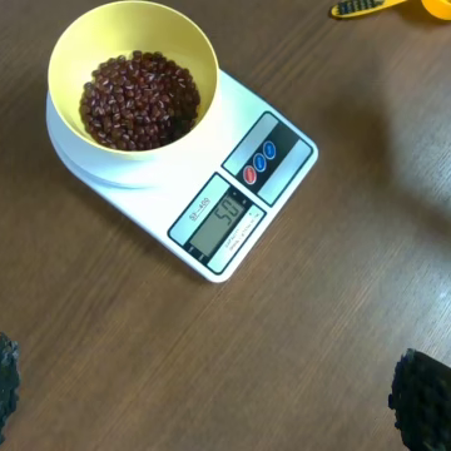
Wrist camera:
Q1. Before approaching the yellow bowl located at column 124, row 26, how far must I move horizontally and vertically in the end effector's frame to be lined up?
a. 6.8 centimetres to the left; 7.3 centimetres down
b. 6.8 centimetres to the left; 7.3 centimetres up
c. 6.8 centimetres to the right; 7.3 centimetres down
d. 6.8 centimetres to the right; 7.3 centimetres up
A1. b. 6.8 centimetres to the left; 7.3 centimetres up

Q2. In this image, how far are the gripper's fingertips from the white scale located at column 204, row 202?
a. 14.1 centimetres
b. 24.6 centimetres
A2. b. 24.6 centimetres

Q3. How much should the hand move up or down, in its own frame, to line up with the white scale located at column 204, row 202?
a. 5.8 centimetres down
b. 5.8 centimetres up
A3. a. 5.8 centimetres down

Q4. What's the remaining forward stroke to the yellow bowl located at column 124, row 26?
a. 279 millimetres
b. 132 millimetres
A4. a. 279 millimetres

